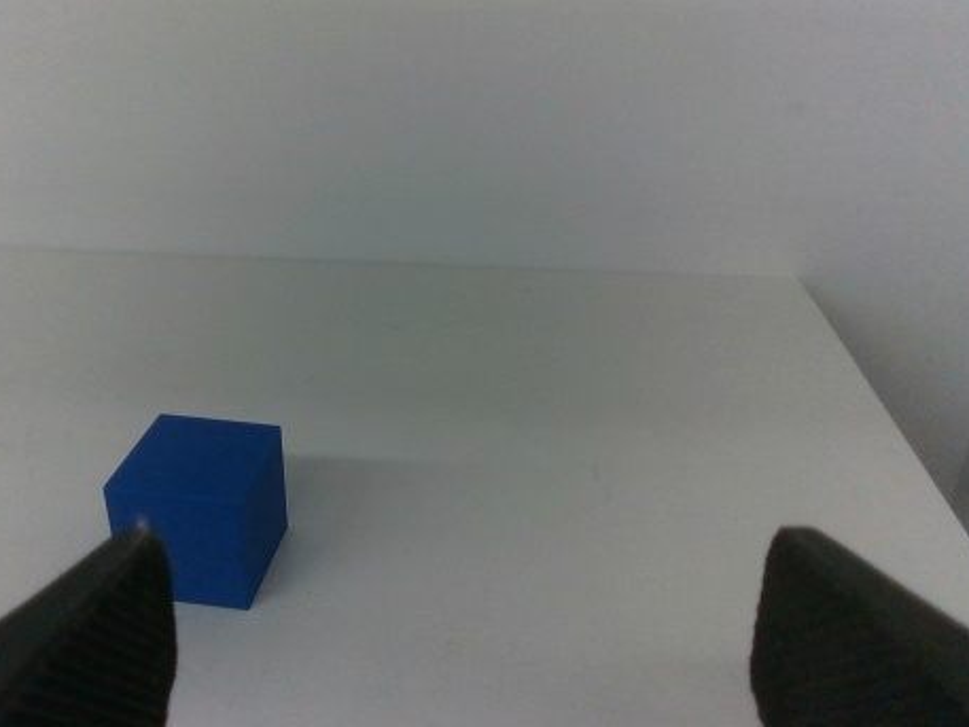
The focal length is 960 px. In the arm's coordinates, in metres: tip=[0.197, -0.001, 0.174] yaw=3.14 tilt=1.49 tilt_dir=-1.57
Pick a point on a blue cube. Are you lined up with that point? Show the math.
Blue cube: at (198, 509)
Where the gripper would land, going straight down: below the image
Error right in the image ≈ -0.081 m
Error up in the image ≈ 0.187 m
Image right, in the arm's axes = (cos(yaw), sin(yaw)) = (cos(3.14), sin(3.14)) = (-1.000, 0.002)
Image up, in the arm's axes = (-sin(yaw), cos(yaw)) = (-0.002, -1.000)
Move = error right × image right + error up × image up = -0.081 × (-1.000, 0.002) + 0.187 × (-0.002, -1.000) = (0.081, -0.187) m
New position = tip + move = (0.197, -0.001) + (0.081, -0.187) = (0.278, -0.188) m
Length of the move = √(0.081² + (-0.187)²) = 0.204 m
Lined up (within 0.02 m)? 0.204 ≥ 0.02, so no
